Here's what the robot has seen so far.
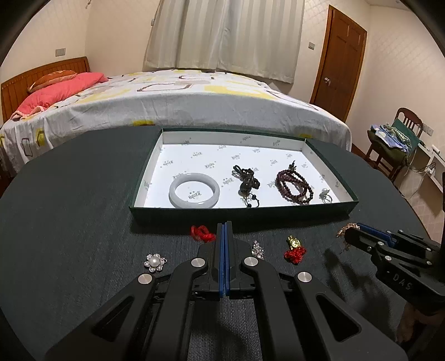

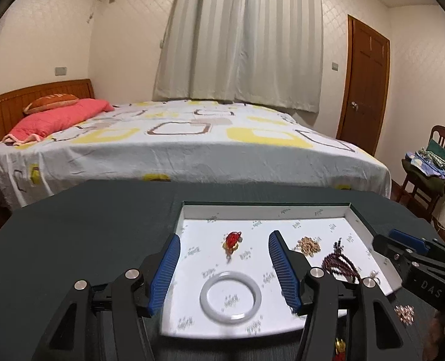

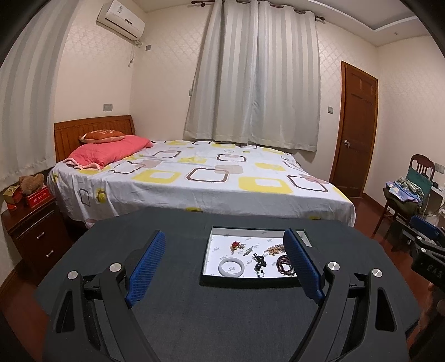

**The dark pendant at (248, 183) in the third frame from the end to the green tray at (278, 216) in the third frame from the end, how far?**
Approx. 6.8 cm

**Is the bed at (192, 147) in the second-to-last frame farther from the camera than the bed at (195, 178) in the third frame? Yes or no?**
No

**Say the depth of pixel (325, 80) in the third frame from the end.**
Approx. 161.4 cm

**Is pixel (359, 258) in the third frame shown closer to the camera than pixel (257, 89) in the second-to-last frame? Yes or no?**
Yes

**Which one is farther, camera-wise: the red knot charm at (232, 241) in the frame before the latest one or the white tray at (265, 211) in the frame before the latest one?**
The white tray

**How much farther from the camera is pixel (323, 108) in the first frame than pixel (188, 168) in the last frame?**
85.1 cm

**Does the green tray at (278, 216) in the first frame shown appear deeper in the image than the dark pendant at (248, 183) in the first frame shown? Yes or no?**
No

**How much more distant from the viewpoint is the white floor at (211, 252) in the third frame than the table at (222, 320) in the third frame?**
Approx. 20.3 cm

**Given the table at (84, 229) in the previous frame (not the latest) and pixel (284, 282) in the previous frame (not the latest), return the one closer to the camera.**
Pixel (284, 282) in the previous frame (not the latest)

